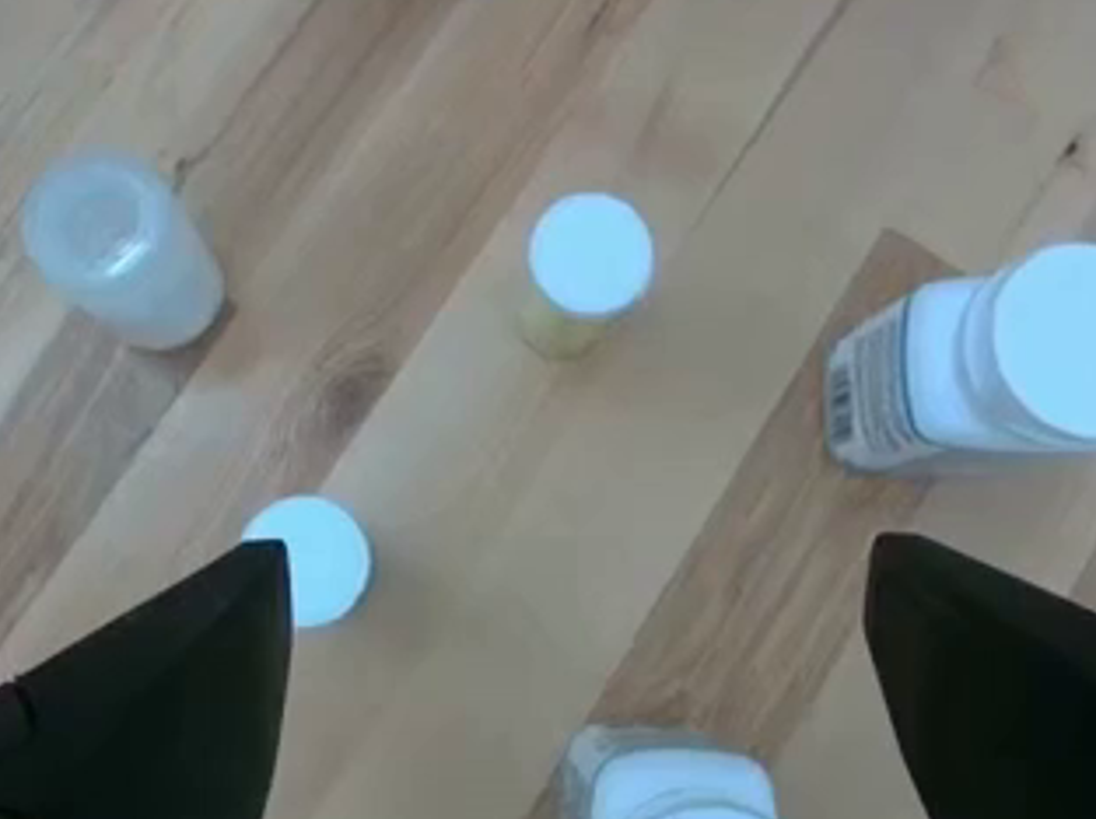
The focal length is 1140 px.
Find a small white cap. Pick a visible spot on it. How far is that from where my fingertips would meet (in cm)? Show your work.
Where the fingertips would meet: pixel (580, 593), depth: about 11.0 cm
Small white cap: pixel (330, 551), depth: about 22.6 cm
Forward = object depth - fingertip depth = 22.6 - 11.0 = 11.6 cm
Right of the fingertips: about -3.9 cm
Down from the fingertips: about 1.2 cm
Distance = sqrt(forward^2 + right^2 + down^2) = sqrt(11.6^2 + (-3.9)^2 + 1.2^2) = 12.3 cm
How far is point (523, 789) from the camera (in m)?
0.281
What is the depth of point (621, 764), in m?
0.227
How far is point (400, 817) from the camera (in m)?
0.278
